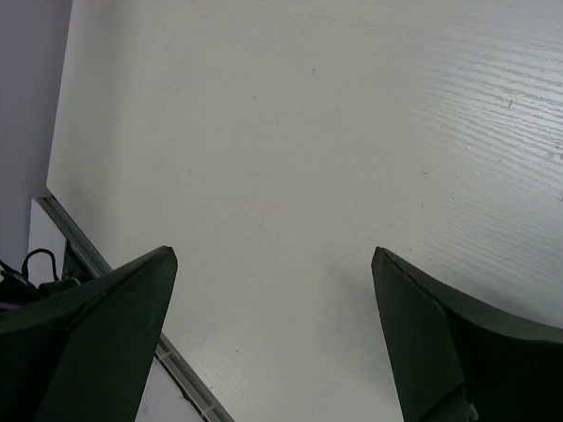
From the camera, how far is the spot at pixel (470, 10), in inches? Looks like 9 inches.
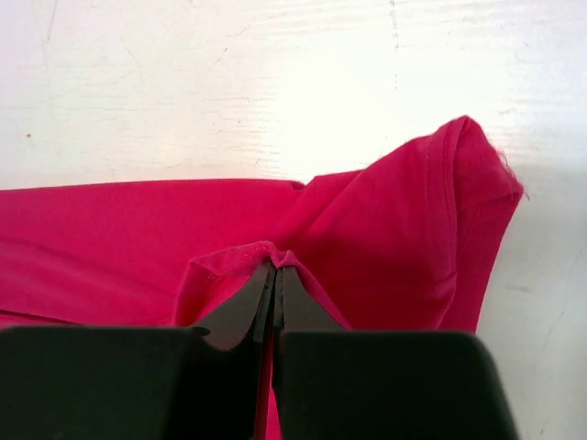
From the camera, how far is the spot at pixel (396, 152), in inches? Looks like 7 inches.
